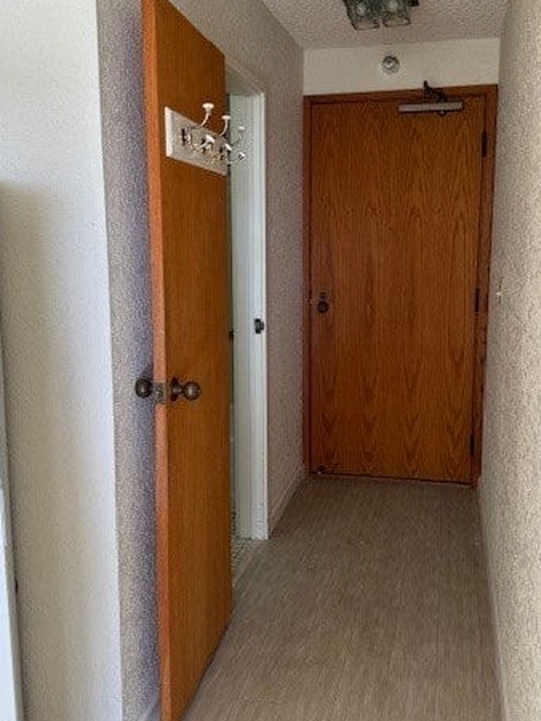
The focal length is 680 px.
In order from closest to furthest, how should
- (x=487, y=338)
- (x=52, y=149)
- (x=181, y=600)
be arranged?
(x=52, y=149), (x=181, y=600), (x=487, y=338)

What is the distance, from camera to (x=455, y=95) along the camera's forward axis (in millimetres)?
3481

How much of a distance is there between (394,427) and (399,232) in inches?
43.3

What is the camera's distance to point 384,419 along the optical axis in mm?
3875

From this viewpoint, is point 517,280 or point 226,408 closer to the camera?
point 517,280

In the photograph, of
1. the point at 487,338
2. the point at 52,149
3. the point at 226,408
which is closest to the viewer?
the point at 52,149

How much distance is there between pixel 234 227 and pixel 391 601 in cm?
170

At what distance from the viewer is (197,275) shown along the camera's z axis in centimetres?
200

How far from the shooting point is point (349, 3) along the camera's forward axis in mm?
2789

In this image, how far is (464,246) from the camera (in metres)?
3.61

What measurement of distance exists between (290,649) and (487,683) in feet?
2.10

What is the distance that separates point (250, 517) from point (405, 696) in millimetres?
1256

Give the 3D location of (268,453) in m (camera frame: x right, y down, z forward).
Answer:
(-0.01, 0.44, 3.20)

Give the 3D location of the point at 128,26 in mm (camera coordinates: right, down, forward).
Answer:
(-360, -851, 1712)

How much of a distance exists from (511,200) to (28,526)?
1.86 meters

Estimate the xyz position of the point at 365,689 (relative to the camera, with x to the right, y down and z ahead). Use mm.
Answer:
(295, 1020, 2117)

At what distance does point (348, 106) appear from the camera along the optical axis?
12.0 ft

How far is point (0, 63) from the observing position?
163 cm

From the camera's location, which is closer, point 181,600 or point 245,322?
point 181,600

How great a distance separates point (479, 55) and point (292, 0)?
112cm

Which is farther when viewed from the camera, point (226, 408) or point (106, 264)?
point (226, 408)

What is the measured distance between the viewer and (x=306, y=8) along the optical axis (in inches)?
116

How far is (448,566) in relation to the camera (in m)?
2.88
